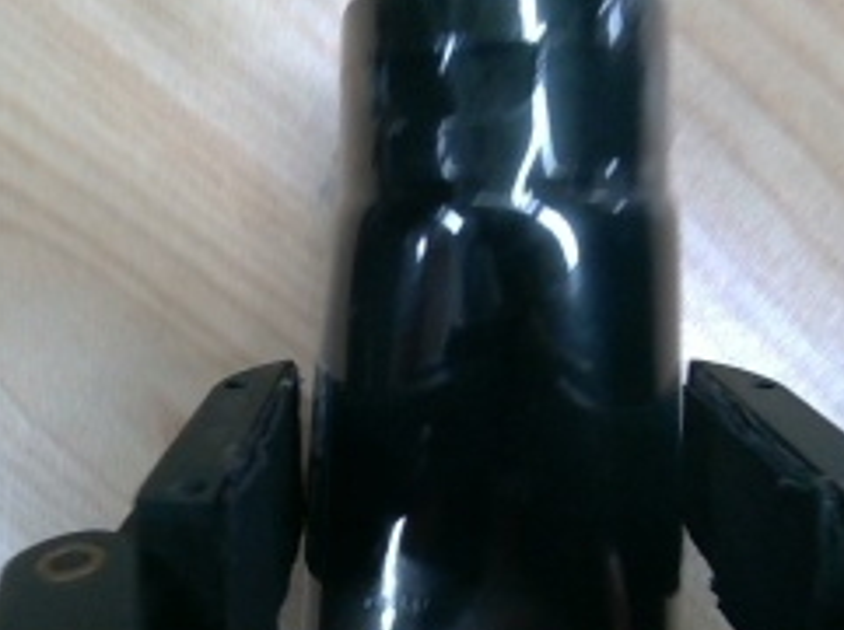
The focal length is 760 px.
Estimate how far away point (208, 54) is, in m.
0.112
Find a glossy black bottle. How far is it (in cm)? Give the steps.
Position in the image: (495, 523)
Edge pixels: (320, 378), (674, 378)
Span in pixels = 674 - 320 = 354 px
True span: about 3.5 cm
Depth = focal length * true span / span in pixels = 760 * 3.5 / 354 = 7.5 cm
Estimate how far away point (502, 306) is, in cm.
6.8
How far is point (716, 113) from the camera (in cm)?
11.2
